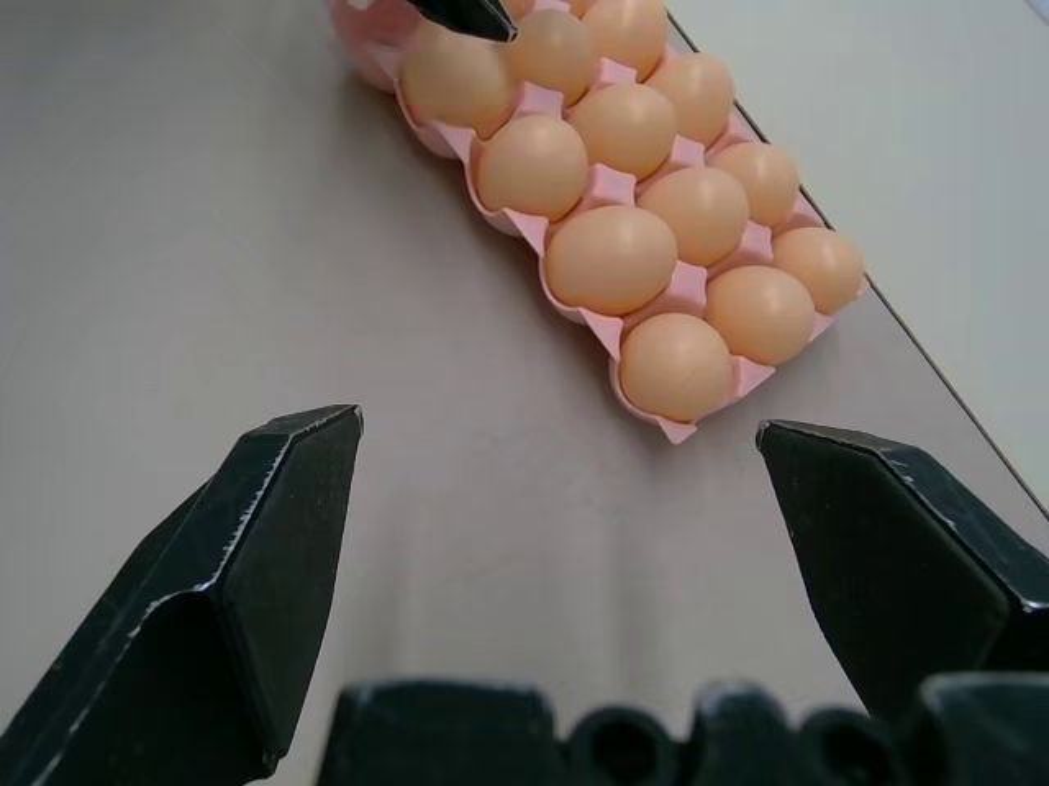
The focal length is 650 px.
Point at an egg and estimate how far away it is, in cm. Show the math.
Pixel: (610, 261)
Edge pixels: (549, 243), (671, 274)
Apparent size = √((671 - 549)² + (274 - 243)²) = 126 px
Physical size ≈ 4.5 cm
Distance from the camera = focal length · physical size / apparent size = 650 · 4.5 / 126 = 23.2 cm
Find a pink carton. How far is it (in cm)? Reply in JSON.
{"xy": [377, 33], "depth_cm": 24.8}
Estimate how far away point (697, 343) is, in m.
0.22
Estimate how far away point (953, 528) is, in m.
0.06
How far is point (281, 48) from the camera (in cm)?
27.3
